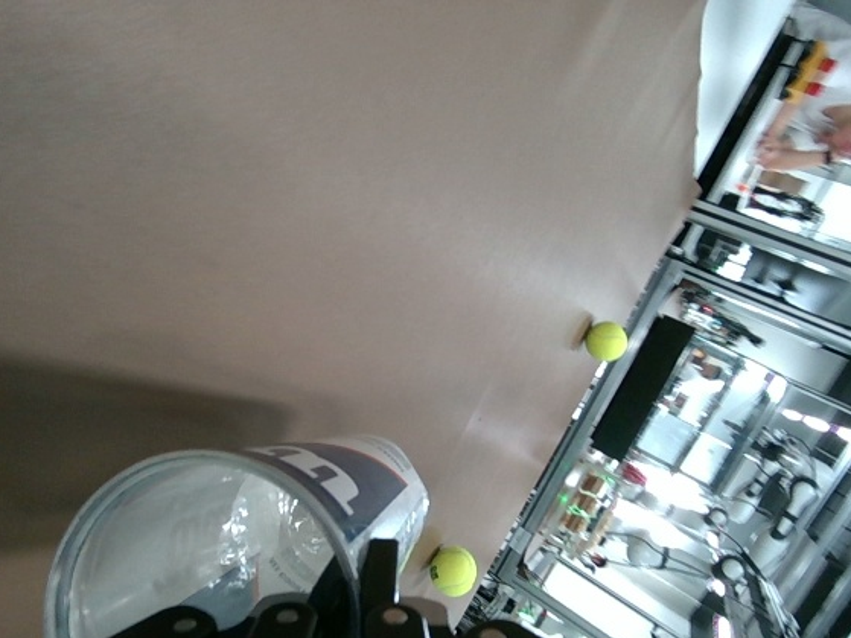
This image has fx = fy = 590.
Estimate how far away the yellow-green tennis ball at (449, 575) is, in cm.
82.9
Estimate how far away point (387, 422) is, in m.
0.46
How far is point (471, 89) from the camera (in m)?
0.33
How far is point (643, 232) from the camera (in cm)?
99.1
